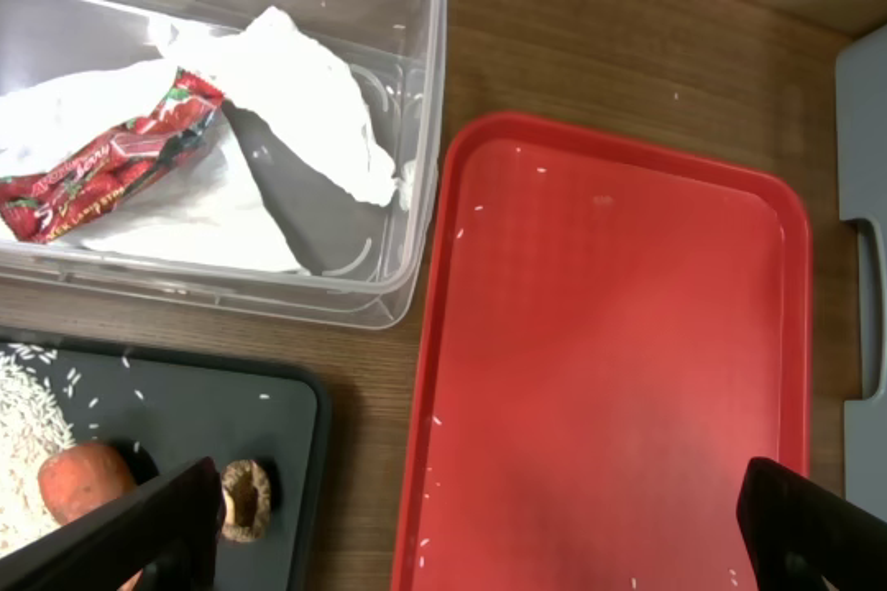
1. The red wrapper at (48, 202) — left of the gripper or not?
Yes
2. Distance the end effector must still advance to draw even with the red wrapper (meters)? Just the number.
0.198
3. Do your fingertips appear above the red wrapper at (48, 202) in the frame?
No
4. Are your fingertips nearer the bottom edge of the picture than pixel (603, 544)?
No
